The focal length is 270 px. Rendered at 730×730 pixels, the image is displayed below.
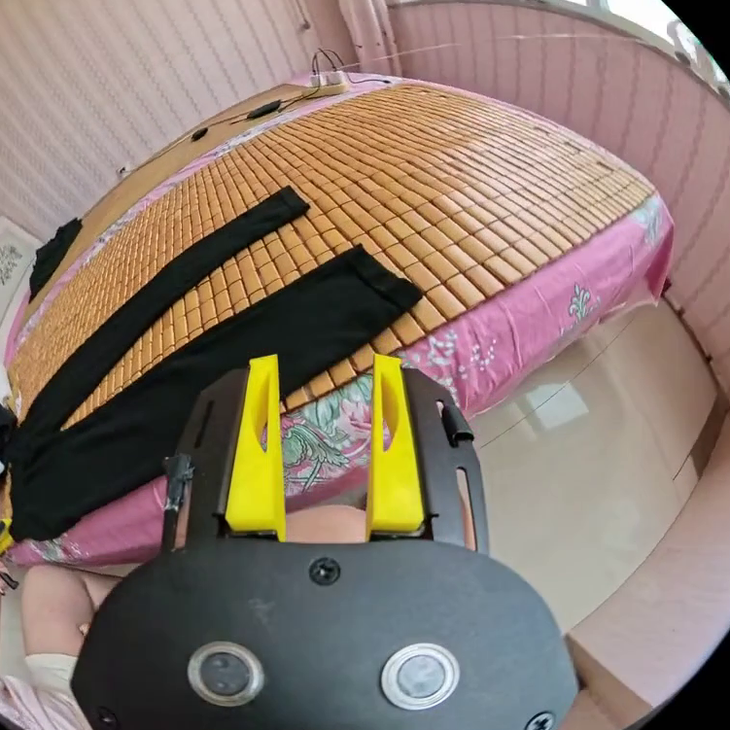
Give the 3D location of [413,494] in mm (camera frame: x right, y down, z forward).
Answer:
(13, 33, 66)

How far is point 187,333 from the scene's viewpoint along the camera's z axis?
0.326 metres

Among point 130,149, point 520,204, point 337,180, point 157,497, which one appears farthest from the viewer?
point 130,149

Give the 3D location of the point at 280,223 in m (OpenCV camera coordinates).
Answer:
(-0.128, -0.223, 0.378)

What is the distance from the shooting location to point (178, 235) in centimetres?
46.1

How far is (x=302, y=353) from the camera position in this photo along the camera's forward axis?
0.278 m

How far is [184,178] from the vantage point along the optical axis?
0.639 m

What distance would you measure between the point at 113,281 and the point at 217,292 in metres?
0.441

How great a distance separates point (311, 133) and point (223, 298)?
1.813 feet

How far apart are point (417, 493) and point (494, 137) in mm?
651

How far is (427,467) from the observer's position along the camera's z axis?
0.241ft

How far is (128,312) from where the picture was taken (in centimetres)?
37.8

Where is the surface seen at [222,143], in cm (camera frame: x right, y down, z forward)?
(-50.4, -83.0, 71.7)

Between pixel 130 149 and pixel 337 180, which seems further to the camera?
pixel 130 149

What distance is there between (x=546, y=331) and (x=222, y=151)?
1.035 metres

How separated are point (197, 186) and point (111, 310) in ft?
1.379

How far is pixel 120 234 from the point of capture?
59.7 centimetres

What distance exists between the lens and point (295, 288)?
31.6 centimetres

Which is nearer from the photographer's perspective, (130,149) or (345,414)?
(345,414)

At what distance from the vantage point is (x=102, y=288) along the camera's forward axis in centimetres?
47.8

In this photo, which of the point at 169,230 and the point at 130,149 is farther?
the point at 130,149

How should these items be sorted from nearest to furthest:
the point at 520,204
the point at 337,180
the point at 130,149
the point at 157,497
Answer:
the point at 157,497
the point at 520,204
the point at 337,180
the point at 130,149

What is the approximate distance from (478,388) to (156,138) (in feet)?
7.163
